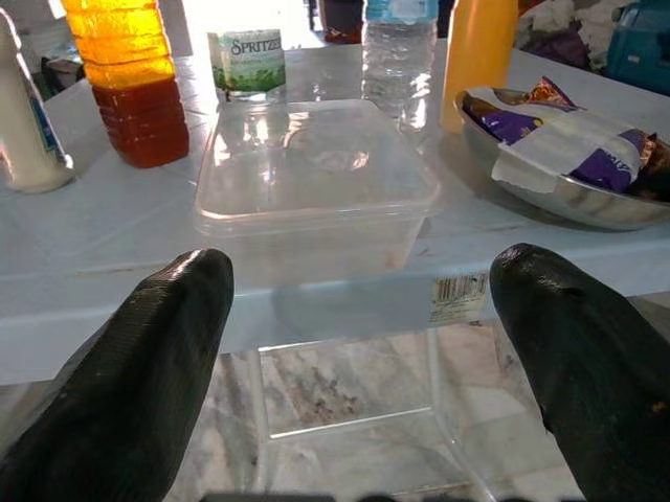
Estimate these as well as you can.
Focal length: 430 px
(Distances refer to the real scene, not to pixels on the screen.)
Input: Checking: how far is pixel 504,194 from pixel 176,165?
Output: 10.3 in
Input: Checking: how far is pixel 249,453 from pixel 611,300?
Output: 38.7 in
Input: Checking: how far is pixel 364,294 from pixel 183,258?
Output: 5.9 in
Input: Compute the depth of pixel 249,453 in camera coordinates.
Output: 36.2 in
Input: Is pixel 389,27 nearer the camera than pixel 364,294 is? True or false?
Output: false
